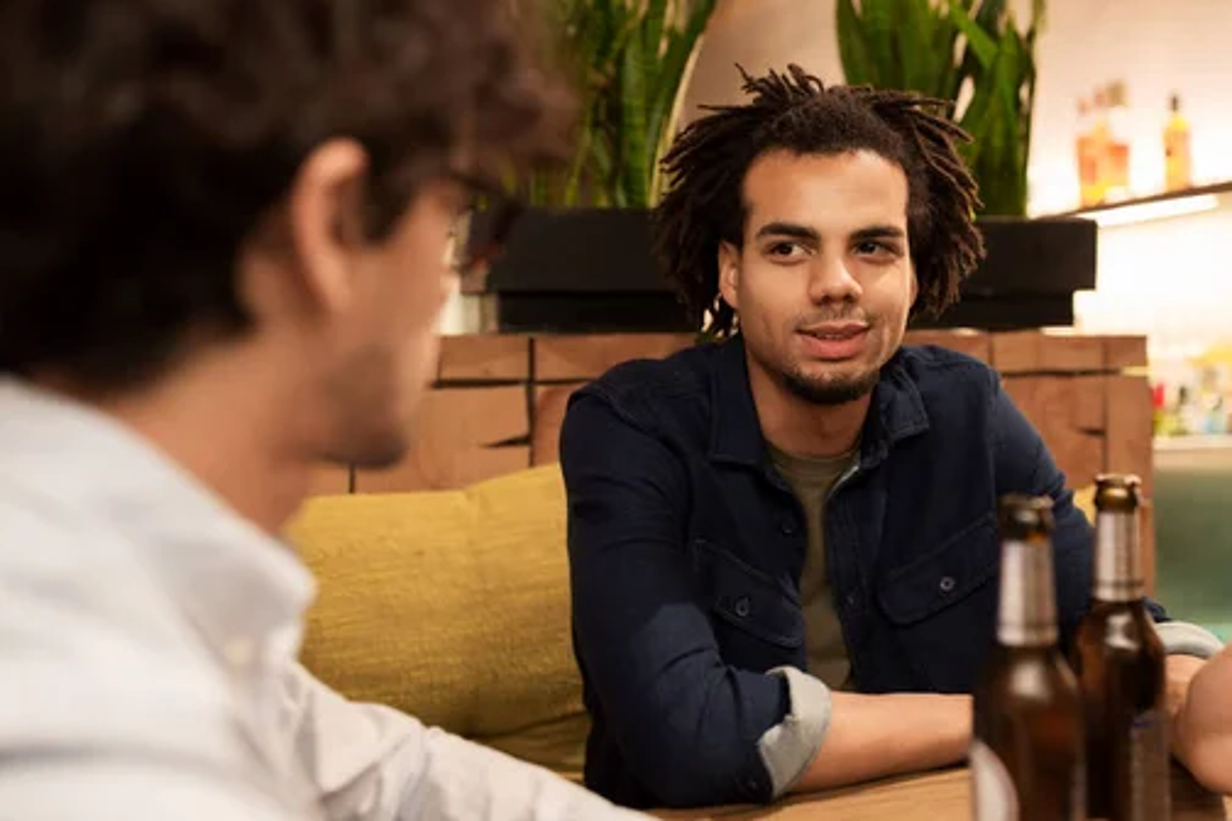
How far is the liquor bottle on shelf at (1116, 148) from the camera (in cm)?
407.8
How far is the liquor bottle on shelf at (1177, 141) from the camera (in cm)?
377.7
